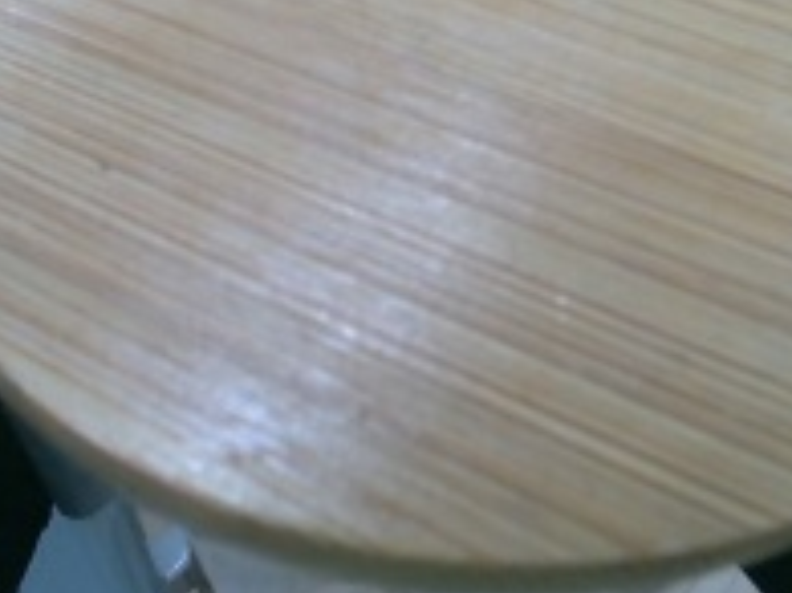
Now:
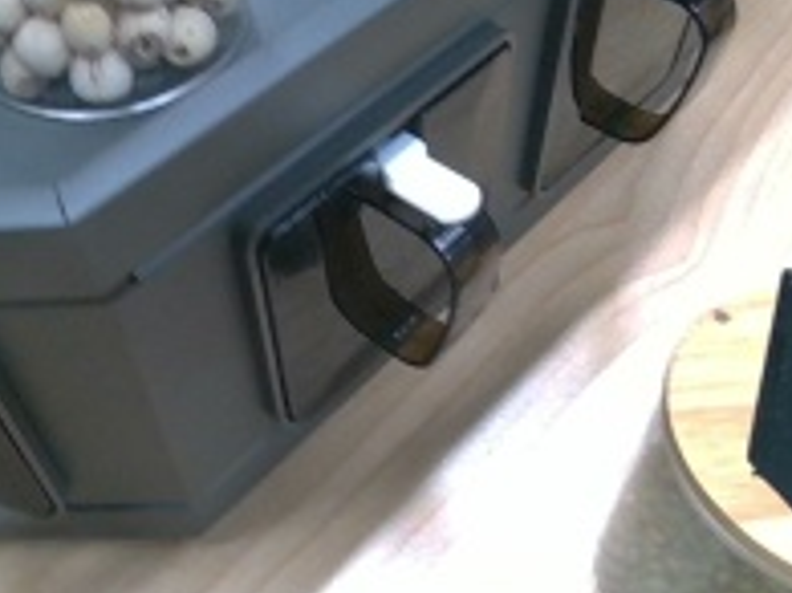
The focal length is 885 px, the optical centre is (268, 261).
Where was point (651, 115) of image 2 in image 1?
hidden
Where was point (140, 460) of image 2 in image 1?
out of view
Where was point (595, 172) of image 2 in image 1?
hidden
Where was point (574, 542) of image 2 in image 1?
out of view
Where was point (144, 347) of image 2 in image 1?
out of view
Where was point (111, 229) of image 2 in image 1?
out of view
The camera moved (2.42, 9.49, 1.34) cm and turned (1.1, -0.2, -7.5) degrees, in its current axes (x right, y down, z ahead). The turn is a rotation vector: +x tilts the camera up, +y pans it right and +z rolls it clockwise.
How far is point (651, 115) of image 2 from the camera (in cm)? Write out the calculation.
Same point in image 1: hidden, so can't triangulate
Depth ≈ 26.3 cm
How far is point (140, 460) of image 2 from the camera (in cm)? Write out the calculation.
Same point in image 1: out of view, so can't triangulate
Depth ≈ 20.0 cm
